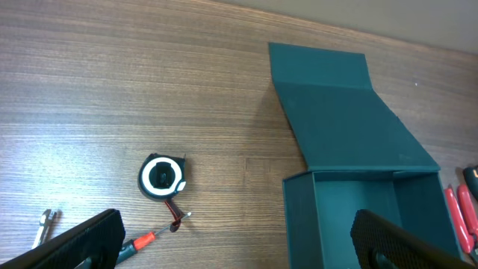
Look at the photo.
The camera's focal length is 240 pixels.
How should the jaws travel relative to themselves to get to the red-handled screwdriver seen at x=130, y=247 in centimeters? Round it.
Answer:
12 to the left, 16 down, 12 forward
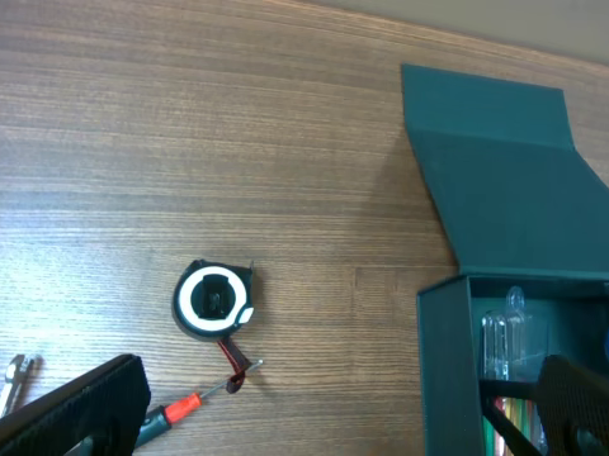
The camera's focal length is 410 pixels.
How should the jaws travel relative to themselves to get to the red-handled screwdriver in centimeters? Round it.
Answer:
12 to the left, 16 down, 12 forward
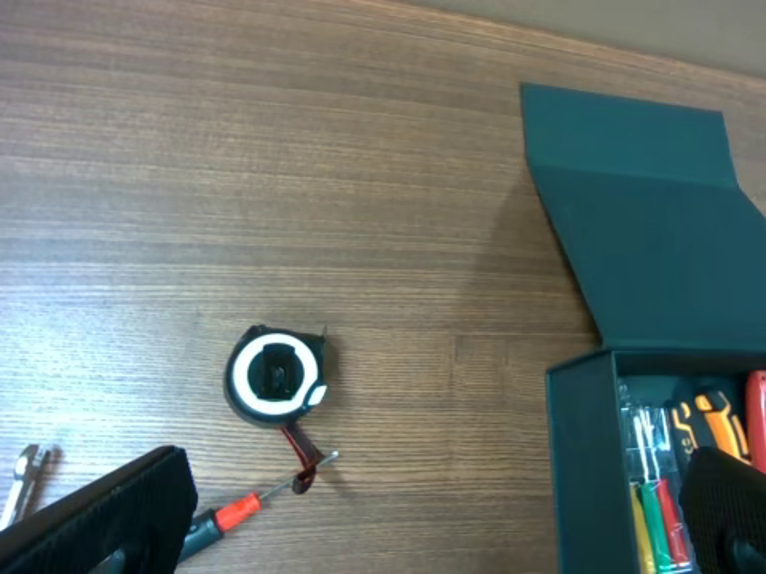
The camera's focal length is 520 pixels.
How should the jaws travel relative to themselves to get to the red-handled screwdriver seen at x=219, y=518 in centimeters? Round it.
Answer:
12 to the left, 16 down, 12 forward
